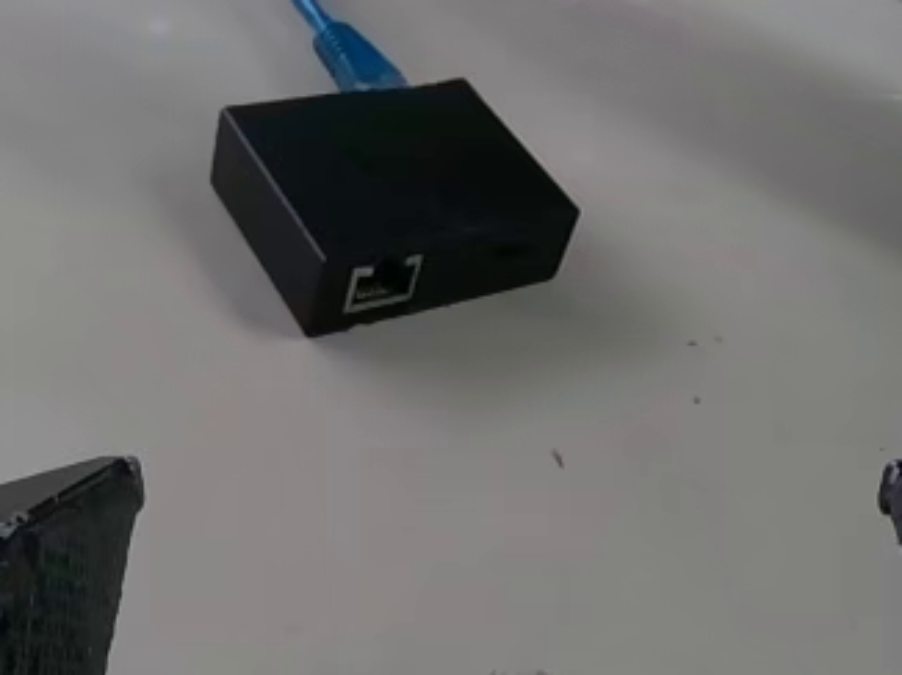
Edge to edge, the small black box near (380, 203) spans 60 millimetres.
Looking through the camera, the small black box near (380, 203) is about 200 millimetres away.
